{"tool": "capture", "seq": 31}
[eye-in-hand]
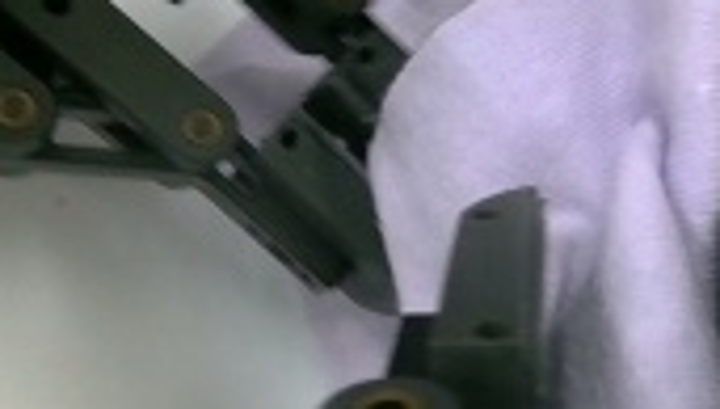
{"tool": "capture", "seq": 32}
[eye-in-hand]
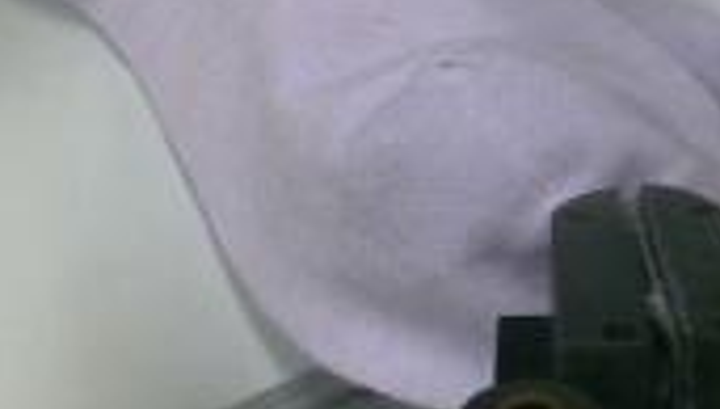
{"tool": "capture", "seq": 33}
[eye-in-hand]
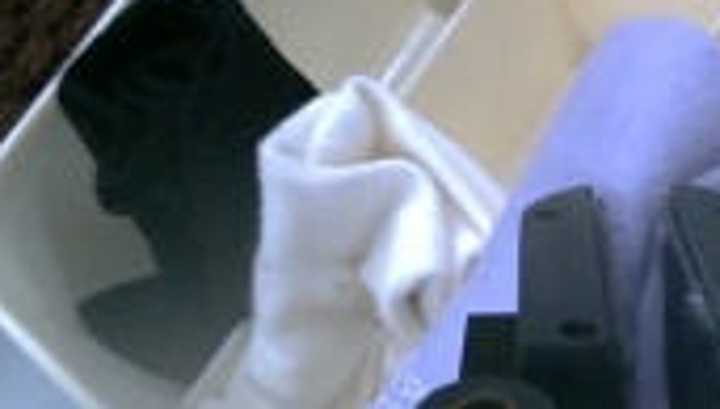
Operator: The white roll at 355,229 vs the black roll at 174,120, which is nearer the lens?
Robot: white roll
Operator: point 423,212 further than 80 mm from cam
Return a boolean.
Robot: True
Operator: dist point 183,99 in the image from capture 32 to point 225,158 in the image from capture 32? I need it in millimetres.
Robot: 25
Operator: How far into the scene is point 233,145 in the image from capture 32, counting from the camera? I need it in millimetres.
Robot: 147
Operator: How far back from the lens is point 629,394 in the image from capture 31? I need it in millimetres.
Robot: 77
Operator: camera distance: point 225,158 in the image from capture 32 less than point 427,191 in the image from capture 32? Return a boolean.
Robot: False
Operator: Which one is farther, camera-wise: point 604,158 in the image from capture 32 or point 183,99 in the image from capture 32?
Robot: point 183,99 in the image from capture 32
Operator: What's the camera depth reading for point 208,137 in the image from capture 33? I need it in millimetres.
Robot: 178
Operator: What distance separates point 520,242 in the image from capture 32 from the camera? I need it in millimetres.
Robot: 99
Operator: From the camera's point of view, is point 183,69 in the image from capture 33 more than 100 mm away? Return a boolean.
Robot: True
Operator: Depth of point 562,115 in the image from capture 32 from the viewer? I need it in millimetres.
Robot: 101
